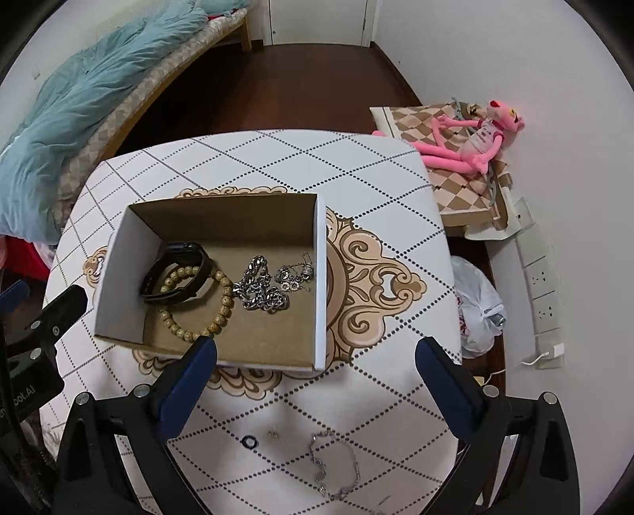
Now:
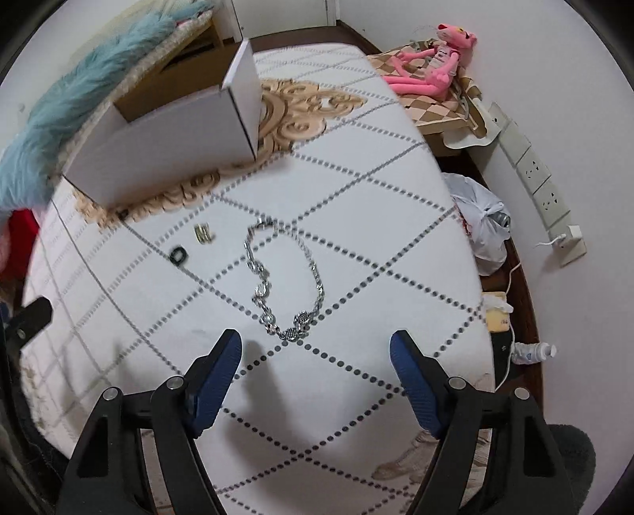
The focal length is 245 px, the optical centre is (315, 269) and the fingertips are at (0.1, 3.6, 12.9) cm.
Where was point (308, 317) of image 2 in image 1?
[349, 489]
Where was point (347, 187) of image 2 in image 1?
[391, 407]
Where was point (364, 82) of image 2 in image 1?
[427, 245]
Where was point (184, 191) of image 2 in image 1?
[243, 378]
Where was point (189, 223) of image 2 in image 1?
[254, 414]
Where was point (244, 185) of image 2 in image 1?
[306, 392]
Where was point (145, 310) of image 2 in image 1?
[221, 471]
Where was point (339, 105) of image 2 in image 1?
[400, 294]
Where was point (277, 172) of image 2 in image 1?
[337, 383]
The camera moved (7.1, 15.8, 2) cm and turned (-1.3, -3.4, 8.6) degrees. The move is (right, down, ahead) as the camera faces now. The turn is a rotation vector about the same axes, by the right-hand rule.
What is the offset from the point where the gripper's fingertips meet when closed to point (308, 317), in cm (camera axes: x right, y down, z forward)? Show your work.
Match in image 1: (349, 489)
Lens distortion: too large to triangulate
Estimated depth ≈ 13.0 cm
Right of the camera = (x - centre x) × depth / focal length = (308 - 315) × 13.0 / 245 = -0.4 cm
Down from the camera = (y - centre y) × depth / focal length = (317 - 269) × 13.0 / 245 = 2.5 cm
From the fingertips = (right, down, depth) - fingertips = (-0.4, 2.5, 13.0) - (0.1, 3.6, 12.9) = (-0.5, -1.1, 0.1) cm
Between the fingers? yes
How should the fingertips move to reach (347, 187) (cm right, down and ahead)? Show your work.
Match in image 1: (391, 407)
Lens distortion: too large to triangulate
Estimated depth ≈ 15.6 cm
Right of the camera ≈ 2.1 cm
Down from the camera ≈ -5.4 cm
From the fingertips = (right, down, depth) - fingertips = (2.1, -5.4, 15.6) - (0.1, 3.6, 12.9) = (2.0, -9.0, 2.7) cm
Between the fingers? no
